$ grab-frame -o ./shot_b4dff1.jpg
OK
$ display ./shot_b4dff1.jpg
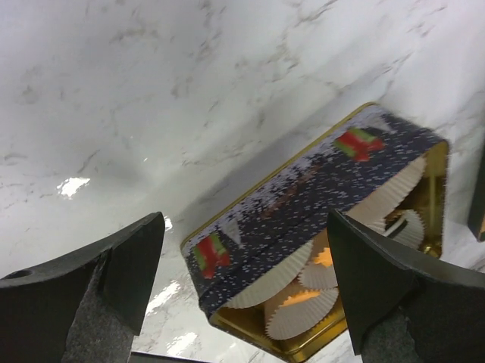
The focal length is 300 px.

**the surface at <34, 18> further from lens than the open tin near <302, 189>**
No

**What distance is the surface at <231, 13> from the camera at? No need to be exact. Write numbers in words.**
Thirteen centimetres

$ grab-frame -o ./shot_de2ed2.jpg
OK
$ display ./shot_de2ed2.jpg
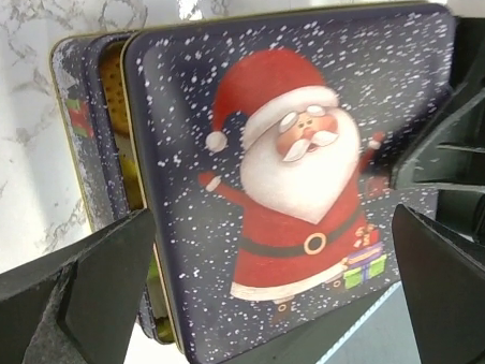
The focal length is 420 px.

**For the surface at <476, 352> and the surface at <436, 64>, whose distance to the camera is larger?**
The surface at <436, 64>

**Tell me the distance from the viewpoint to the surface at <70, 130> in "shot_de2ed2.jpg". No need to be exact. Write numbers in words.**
Twenty-two centimetres

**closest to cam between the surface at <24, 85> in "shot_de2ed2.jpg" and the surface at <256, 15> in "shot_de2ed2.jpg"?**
The surface at <256, 15> in "shot_de2ed2.jpg"

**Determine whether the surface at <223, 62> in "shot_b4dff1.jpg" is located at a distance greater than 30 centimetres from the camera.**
No

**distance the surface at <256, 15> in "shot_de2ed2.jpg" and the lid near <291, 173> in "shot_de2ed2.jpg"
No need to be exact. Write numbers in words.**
Seven centimetres

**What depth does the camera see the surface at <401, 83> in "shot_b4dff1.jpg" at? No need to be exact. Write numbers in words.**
Twenty centimetres

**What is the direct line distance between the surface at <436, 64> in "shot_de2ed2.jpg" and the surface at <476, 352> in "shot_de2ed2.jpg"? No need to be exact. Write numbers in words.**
Seventeen centimetres

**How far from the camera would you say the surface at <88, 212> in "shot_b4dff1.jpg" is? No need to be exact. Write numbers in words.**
Sixteen centimetres

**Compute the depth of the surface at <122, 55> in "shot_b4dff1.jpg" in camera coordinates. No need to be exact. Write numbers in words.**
Twelve centimetres

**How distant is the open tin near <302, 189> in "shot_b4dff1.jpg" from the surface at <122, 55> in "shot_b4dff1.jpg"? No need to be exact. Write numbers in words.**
Twelve centimetres

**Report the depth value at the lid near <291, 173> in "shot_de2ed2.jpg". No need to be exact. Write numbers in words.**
Twenty centimetres

